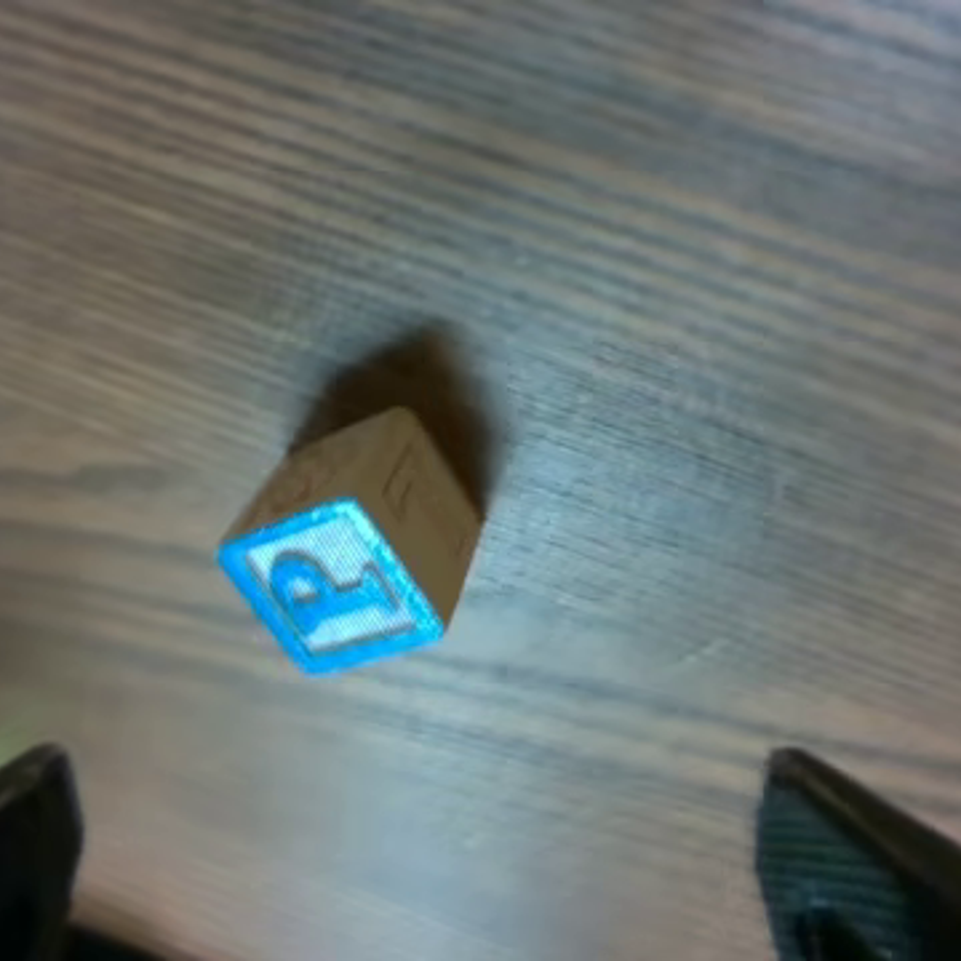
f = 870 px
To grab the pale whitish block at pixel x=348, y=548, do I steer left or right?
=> left
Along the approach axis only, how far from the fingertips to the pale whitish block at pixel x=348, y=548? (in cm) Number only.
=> 4.4
